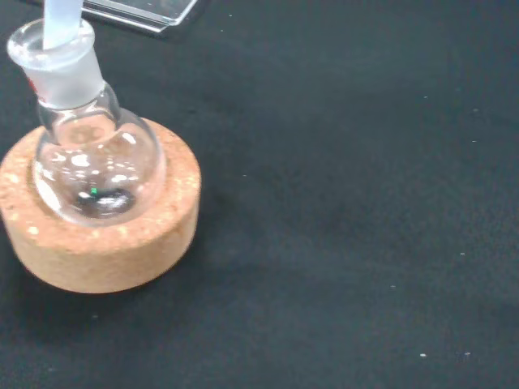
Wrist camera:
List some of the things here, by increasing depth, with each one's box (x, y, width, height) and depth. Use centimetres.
1. white plastic spatula: [43, 0, 40, 49]; 14.6 cm
2. cork ring stand: [0, 120, 201, 173]; 17.5 cm
3. round-bottom glass flask: [7, 20, 158, 206]; 17.7 cm

